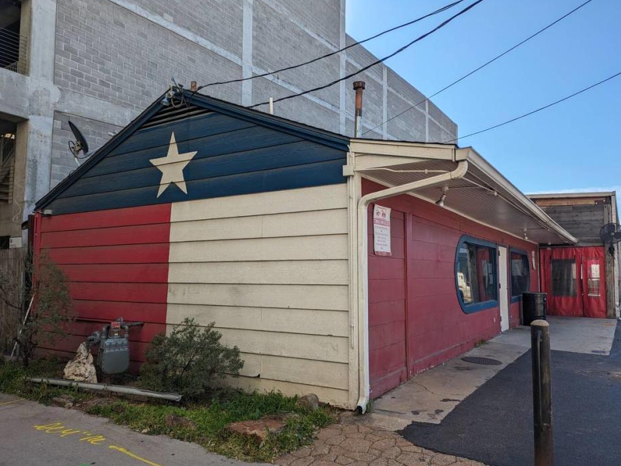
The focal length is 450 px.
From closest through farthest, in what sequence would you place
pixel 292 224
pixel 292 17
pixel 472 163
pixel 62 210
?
pixel 472 163 < pixel 292 224 < pixel 62 210 < pixel 292 17

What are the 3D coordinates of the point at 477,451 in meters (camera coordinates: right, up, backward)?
(1.38, -1.80, -3.71)

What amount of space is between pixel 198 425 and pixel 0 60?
11982 millimetres

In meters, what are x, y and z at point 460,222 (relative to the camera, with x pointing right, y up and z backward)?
(2.70, 0.19, -8.13)

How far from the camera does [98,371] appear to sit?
19.8 feet

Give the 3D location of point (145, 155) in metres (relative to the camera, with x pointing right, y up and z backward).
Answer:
(-2.42, 1.13, -6.66)

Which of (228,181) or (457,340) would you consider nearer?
(228,181)

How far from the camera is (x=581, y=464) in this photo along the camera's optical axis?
3449 mm

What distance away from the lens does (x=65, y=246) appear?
7540mm

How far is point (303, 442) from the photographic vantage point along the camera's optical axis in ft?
12.8

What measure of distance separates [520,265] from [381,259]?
9185mm

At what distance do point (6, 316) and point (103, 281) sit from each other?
8.73 feet

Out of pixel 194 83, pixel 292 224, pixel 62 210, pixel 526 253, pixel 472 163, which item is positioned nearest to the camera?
pixel 472 163

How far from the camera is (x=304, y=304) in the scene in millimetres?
4981

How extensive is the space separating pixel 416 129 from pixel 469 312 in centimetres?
2249

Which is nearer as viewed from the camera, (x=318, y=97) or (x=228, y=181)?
(x=228, y=181)

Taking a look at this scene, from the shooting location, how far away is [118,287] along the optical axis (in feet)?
22.1

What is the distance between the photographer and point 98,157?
721cm

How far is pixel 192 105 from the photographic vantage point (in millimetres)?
6178

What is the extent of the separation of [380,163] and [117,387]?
12.8 ft

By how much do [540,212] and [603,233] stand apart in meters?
7.81

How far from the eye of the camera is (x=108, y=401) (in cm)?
512
